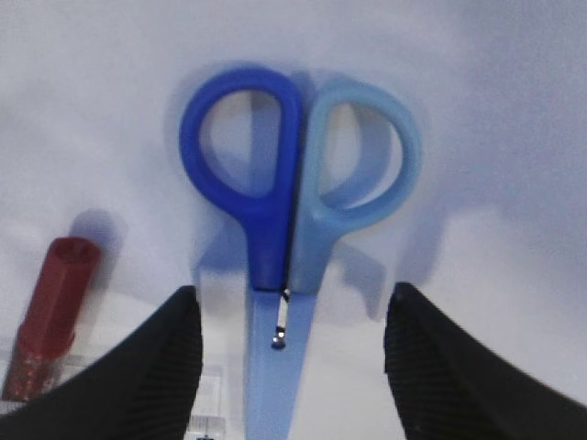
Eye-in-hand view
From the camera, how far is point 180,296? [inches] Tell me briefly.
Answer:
The depth of point 180,296 is 4.3 inches.
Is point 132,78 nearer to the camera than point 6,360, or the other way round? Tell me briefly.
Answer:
In the comparison between point 6,360 and point 132,78, the closer to the camera is point 132,78.
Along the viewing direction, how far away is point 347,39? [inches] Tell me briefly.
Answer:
Looking through the camera, point 347,39 is about 3.7 inches away.
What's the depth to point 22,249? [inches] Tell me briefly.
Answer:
In this image, the depth of point 22,249 is roughly 4.7 inches.
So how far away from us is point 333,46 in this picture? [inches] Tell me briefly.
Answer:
The distance between the lens and point 333,46 is 3.7 inches.
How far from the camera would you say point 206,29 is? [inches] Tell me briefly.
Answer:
Seen from the camera, point 206,29 lies at a depth of 3.7 inches.
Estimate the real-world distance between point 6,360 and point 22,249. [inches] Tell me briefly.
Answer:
The segment joining point 6,360 and point 22,249 has a length of 1.7 inches.
